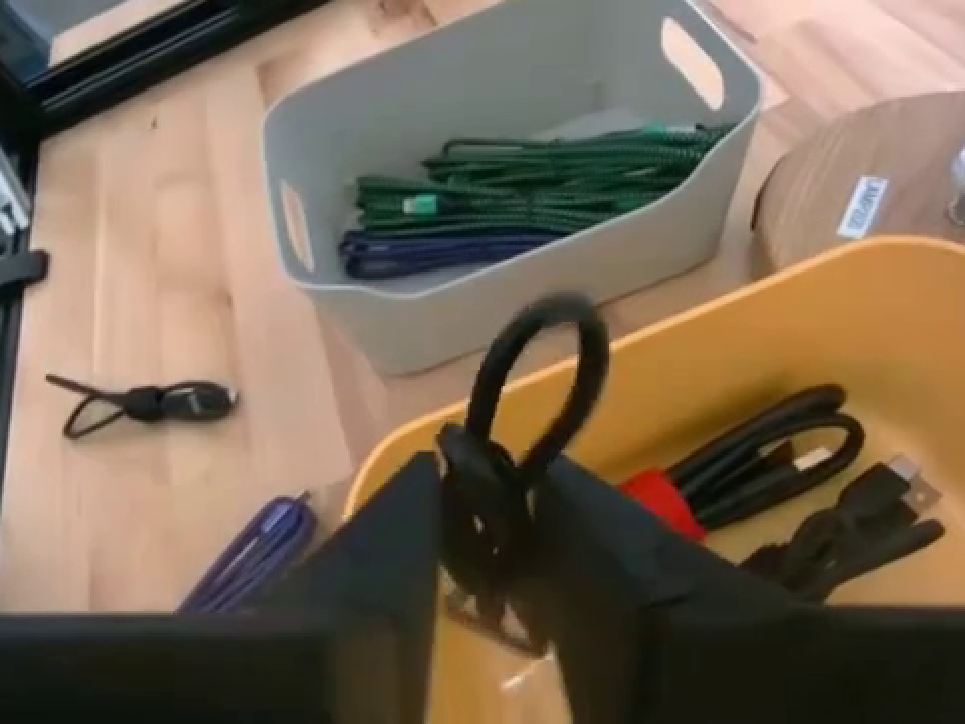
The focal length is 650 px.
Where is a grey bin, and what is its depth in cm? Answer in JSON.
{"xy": [545, 67], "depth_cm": 33.6}
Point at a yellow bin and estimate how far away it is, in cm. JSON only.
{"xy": [903, 318], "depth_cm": 20.2}
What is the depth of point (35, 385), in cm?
38.8
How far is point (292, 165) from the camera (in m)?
0.32
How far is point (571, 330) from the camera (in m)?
0.30
